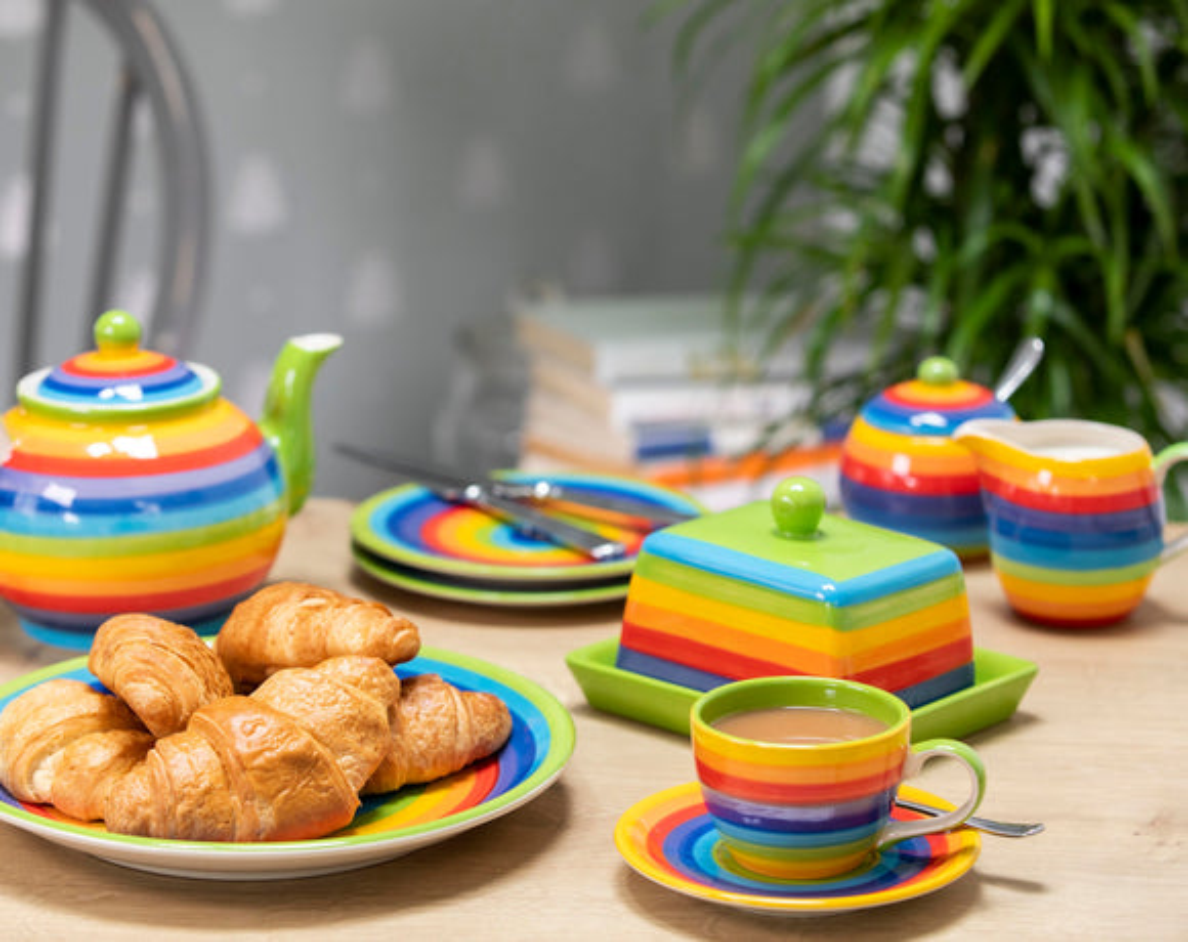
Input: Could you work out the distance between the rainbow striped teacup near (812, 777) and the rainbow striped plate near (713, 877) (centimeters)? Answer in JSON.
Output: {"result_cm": 6}
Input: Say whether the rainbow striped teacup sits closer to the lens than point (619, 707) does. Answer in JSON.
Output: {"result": true}
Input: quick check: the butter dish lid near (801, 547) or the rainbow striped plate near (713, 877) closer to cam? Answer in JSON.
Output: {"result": "rainbow striped plate"}
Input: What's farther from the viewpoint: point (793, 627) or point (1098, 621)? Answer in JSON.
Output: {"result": "point (1098, 621)"}
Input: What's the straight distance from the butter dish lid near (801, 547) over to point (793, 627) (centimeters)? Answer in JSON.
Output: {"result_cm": 5}
